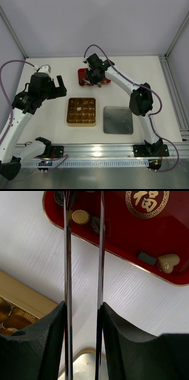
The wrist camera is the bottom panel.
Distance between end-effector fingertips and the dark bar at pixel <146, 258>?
12.5 centimetres
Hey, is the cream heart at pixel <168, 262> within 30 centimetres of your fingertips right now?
yes
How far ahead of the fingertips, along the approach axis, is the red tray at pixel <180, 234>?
10.9 centimetres
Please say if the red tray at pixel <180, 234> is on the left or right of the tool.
right
